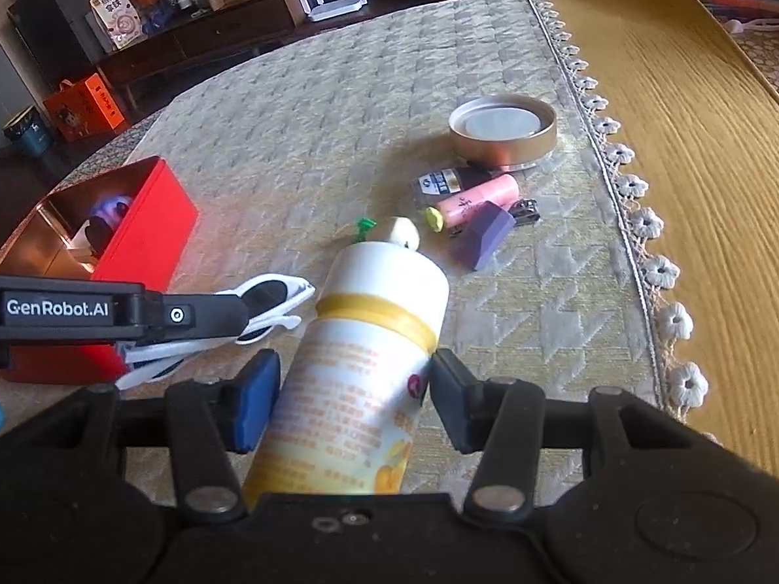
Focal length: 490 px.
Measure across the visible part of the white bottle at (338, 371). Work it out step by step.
True size ~ 3.6 cm
Endpoints: (295, 354), (420, 403)
Size in pixels = sqrt((420 - 295)**2 + (403 - 354)**2) = 134 px
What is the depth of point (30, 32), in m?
2.054
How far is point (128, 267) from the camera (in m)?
0.313
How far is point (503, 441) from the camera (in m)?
0.071
